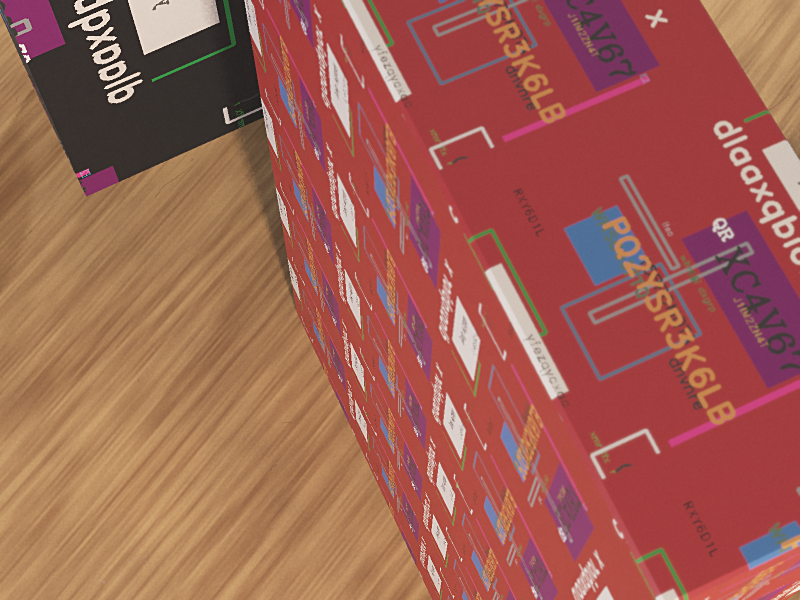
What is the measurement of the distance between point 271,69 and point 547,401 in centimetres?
16.2

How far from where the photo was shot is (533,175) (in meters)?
0.247

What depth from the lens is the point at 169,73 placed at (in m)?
0.535

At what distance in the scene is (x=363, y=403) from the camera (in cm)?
48.1

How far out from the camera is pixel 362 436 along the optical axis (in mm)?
525

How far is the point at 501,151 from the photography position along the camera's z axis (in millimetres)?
248

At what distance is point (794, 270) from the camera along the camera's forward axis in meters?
0.241

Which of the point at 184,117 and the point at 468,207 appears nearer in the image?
the point at 468,207

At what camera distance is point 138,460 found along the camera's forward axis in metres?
0.547

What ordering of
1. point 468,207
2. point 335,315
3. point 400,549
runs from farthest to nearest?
1. point 400,549
2. point 335,315
3. point 468,207

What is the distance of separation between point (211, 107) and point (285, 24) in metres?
0.249

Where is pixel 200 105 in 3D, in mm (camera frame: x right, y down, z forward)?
(-74, -72, 564)

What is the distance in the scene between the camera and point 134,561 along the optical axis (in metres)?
0.534

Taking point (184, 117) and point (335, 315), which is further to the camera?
point (184, 117)

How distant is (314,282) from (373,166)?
17.8 cm

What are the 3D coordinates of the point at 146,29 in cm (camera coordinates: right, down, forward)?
(-8.4, -8.9, 50.4)

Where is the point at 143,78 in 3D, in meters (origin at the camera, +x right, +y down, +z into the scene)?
(-0.089, -0.077, 0.530)

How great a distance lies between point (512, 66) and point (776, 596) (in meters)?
0.132

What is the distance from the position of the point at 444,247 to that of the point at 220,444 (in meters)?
0.301

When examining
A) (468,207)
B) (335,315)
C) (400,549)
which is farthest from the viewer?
(400,549)

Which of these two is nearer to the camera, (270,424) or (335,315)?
(335,315)

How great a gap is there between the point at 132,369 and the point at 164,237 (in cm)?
5.3

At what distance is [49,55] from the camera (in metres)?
0.491
